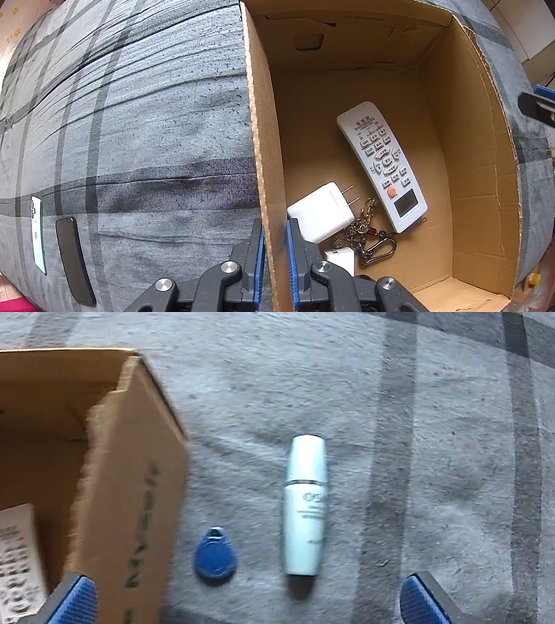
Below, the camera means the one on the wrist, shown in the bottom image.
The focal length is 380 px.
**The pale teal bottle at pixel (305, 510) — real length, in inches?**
My estimate is 3.5 in.

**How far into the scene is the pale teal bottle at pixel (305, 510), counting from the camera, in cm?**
The depth is 22.0 cm.

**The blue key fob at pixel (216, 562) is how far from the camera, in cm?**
I'd say 23.0 cm.

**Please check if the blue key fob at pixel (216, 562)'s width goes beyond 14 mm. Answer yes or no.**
Yes

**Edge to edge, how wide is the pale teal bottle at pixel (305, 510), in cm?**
Best guess: 2.6 cm.

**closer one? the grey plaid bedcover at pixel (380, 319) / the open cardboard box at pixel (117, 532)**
Going with the open cardboard box.

